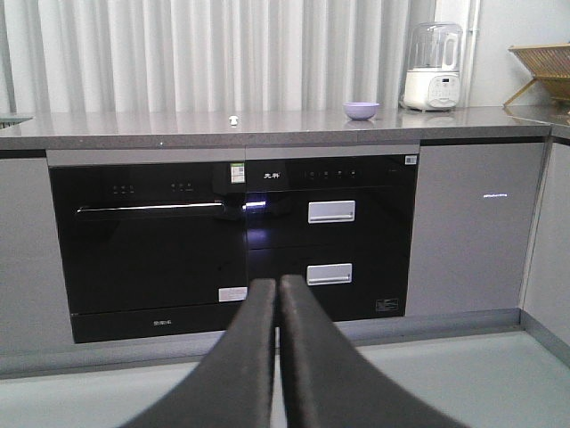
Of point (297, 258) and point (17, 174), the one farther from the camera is point (297, 258).
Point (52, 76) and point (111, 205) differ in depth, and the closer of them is point (111, 205).
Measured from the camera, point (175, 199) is 140 centimetres away.
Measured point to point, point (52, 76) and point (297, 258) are 126 centimetres apart.
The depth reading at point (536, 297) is 163 centimetres.
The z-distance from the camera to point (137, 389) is 149 centimetres.
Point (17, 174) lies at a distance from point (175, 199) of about 45 centimetres.
